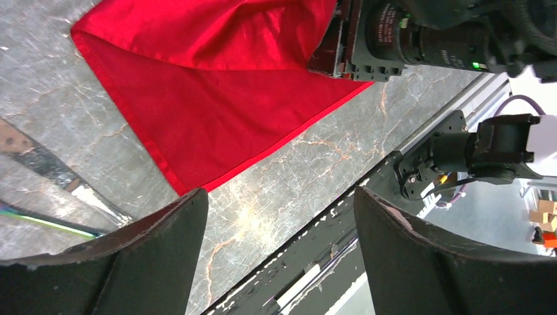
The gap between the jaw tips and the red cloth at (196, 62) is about 19.8 centimeters.
